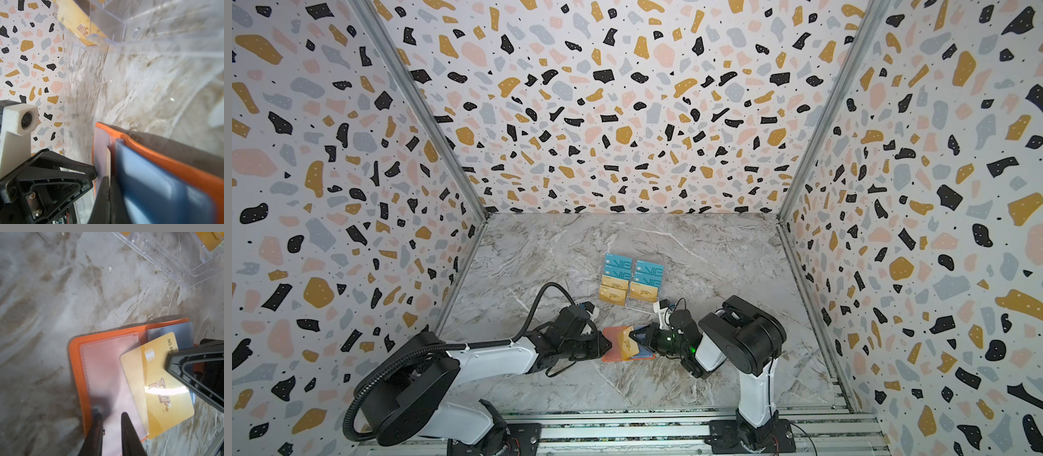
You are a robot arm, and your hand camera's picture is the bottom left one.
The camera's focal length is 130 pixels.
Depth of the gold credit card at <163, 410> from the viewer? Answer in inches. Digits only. 4.7
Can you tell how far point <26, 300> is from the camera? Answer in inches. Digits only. 2.8
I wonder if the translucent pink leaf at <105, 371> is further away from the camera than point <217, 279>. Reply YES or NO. NO
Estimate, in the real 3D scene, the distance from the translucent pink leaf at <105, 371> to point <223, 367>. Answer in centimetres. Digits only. 11.6
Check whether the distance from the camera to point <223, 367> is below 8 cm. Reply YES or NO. NO
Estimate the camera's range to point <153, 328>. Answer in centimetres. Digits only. 11.9
